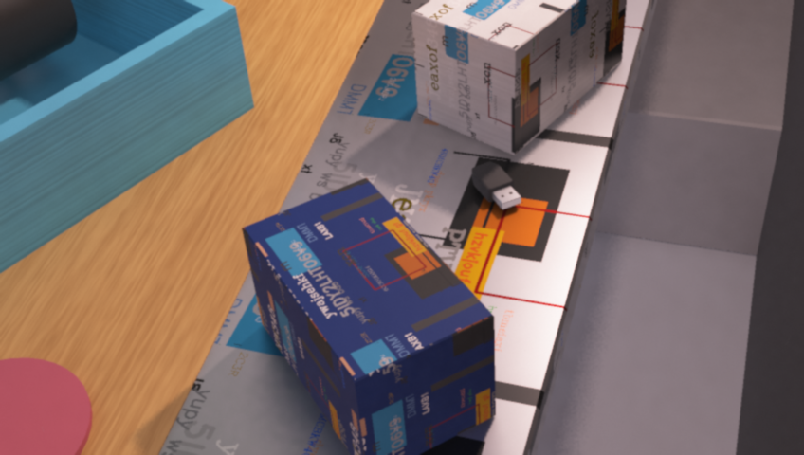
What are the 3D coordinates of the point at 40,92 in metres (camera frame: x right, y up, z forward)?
(-0.245, 0.092, 0.743)

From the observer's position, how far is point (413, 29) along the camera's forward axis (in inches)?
25.93

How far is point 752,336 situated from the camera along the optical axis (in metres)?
1.51

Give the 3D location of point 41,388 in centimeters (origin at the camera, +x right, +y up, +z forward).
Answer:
(-17.8, -7.9, 54.0)

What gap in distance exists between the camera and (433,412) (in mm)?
488

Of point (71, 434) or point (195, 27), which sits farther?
point (195, 27)

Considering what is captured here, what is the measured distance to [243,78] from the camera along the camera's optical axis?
700mm

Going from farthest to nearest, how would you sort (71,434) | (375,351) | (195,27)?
(195,27) > (71,434) > (375,351)

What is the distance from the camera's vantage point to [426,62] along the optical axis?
0.67 meters

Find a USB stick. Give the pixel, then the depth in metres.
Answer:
(495, 185), 0.627 metres

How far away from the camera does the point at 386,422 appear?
474mm

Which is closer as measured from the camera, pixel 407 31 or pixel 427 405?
pixel 427 405

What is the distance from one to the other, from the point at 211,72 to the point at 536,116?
0.20m

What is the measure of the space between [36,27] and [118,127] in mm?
119

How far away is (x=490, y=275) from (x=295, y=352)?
121 millimetres

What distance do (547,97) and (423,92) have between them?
0.08m

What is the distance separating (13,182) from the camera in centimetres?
59.4

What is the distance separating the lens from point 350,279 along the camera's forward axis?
493 millimetres
